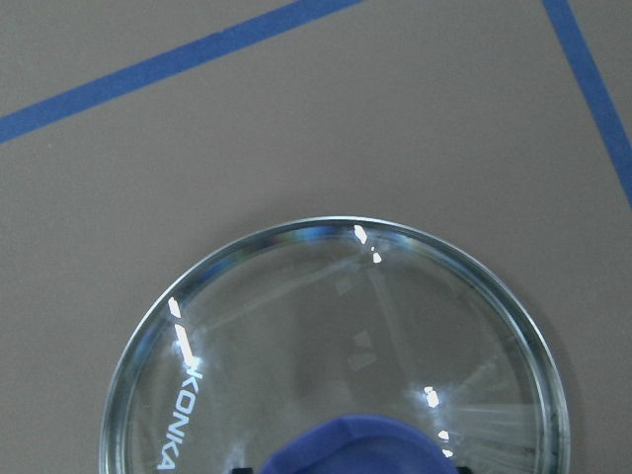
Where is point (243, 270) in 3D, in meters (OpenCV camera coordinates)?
(-0.029, 0.013, 0.185)

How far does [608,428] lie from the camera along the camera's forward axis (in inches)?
7.28

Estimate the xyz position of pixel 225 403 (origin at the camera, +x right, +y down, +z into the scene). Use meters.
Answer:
(-0.036, 0.066, 0.183)

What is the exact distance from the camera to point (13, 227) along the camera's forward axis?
186 millimetres

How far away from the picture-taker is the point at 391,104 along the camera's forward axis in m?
0.188

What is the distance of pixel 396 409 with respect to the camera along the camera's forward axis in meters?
0.183

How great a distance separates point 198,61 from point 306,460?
15.7 centimetres

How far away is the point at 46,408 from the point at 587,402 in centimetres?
21.9

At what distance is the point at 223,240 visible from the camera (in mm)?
187

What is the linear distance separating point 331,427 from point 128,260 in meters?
0.103

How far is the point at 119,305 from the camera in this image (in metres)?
0.186

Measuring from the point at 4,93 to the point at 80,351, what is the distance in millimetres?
110

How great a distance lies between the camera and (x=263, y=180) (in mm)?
187

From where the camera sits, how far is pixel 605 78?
0.620 feet

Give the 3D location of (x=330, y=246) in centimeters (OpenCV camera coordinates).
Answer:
(0.6, 0.3, 18.5)

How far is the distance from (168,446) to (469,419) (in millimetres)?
121

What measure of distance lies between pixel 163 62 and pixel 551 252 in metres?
0.177

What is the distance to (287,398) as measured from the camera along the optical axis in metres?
0.183
